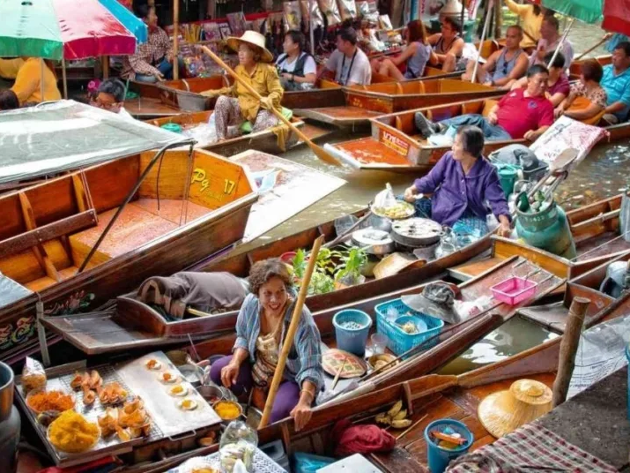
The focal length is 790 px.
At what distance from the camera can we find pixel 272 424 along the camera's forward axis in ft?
13.3

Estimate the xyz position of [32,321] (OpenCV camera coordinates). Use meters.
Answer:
(-1.75, 0.53, 4.83)

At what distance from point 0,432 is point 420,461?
2180 millimetres

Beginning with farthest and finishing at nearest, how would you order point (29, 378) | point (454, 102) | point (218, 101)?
point (454, 102) → point (218, 101) → point (29, 378)

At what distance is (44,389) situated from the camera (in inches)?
169

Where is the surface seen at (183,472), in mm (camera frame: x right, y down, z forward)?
(-616, 1106, 3678)

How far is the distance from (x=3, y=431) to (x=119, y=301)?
1673 millimetres

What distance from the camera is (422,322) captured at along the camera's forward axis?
5407 mm

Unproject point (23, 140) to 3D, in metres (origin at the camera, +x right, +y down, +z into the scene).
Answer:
(-1.78, -0.58, 4.74)

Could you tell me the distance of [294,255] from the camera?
632 centimetres

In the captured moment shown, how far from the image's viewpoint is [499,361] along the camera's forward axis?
520 centimetres

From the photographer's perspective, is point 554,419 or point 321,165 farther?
point 321,165

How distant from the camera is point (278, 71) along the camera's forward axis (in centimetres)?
1151

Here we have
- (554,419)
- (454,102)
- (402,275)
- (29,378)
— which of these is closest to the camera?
(554,419)

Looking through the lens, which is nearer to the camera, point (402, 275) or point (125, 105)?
point (402, 275)

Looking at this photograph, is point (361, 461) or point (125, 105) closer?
point (361, 461)

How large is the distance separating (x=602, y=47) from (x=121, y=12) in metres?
14.0

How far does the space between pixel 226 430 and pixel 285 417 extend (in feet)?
1.88

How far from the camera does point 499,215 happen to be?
6.67m

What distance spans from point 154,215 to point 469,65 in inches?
286

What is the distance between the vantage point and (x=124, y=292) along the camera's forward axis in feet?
18.2

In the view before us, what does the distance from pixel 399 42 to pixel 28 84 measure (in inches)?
306

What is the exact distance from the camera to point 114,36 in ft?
24.2
